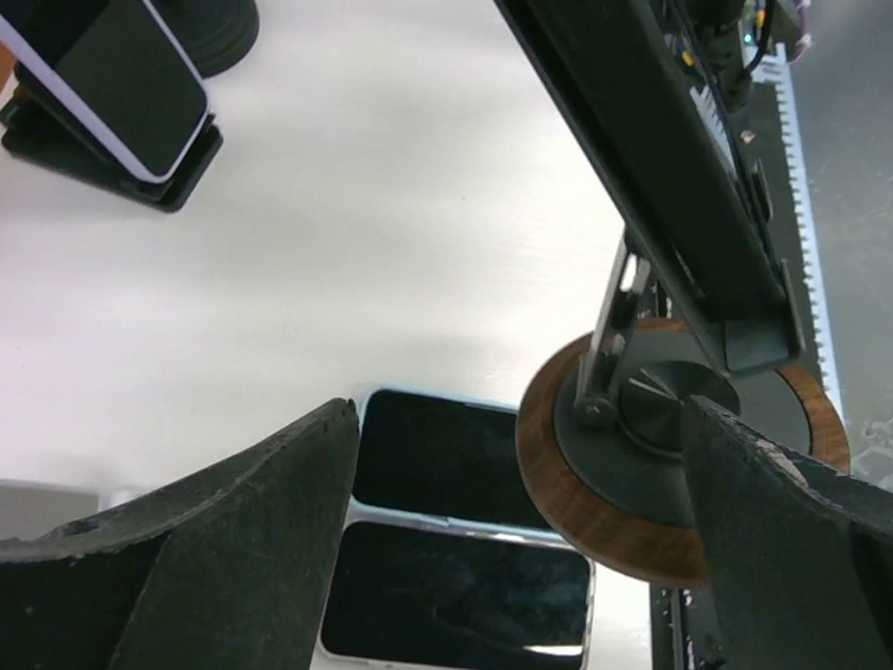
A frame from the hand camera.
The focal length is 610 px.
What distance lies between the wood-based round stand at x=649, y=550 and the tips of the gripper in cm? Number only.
4.4

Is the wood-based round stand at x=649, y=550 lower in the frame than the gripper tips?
yes

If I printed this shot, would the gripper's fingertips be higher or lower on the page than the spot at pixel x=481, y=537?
higher

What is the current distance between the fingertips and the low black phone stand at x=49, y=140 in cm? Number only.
40.2

